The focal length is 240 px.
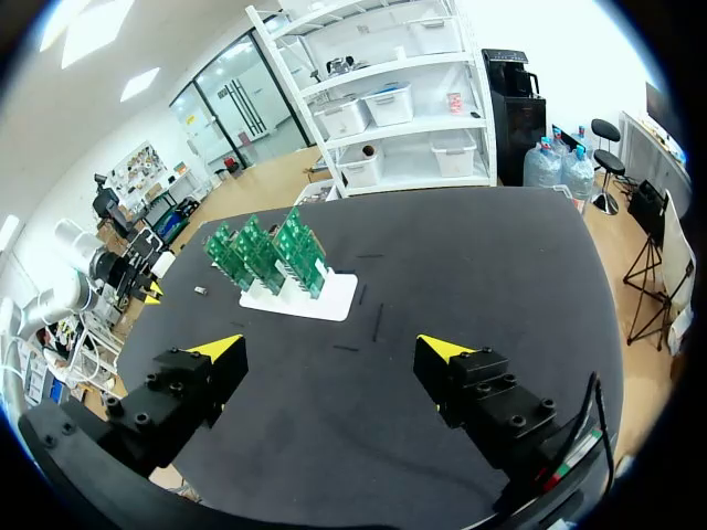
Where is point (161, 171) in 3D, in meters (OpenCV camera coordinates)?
(-3.298, -1.594, 3.249)

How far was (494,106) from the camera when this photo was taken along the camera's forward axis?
40.25 inches

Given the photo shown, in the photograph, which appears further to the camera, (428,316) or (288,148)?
(288,148)

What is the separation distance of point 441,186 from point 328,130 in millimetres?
842

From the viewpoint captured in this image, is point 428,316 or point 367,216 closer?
point 428,316

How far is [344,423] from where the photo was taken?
219 millimetres

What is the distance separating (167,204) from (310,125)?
3.477 meters

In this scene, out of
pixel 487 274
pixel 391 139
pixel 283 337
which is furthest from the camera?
pixel 391 139

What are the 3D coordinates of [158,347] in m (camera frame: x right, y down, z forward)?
(-0.457, 0.233, 0.431)

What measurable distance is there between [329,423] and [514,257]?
33.6cm

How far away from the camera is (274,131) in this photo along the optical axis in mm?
3417

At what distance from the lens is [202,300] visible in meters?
0.484

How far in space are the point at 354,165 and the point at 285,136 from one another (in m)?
2.541

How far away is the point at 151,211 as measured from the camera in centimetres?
305.1

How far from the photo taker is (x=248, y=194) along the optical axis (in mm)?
2937

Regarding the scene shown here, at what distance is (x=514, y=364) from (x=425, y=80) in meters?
1.804

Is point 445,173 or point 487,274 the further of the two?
point 445,173

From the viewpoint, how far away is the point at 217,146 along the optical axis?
3.805m

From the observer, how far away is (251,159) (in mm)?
3940

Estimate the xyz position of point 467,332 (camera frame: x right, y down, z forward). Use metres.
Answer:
(0.157, 0.092, 0.238)

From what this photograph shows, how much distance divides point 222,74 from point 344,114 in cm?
316.0

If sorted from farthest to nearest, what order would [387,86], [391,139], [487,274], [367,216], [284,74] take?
[391,139], [387,86], [284,74], [367,216], [487,274]

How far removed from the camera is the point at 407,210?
0.428 m
